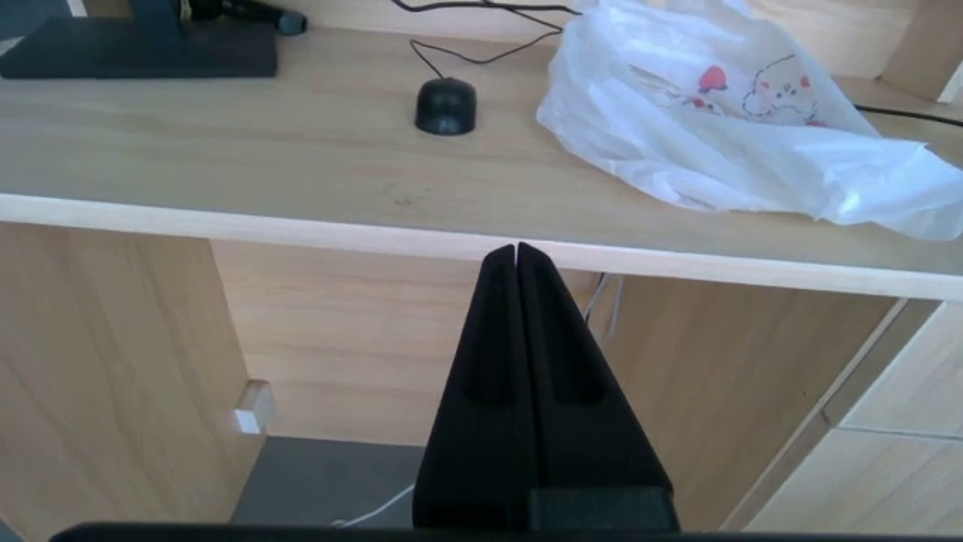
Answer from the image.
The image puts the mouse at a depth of 15.6 in.
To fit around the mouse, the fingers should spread 1.9 in.
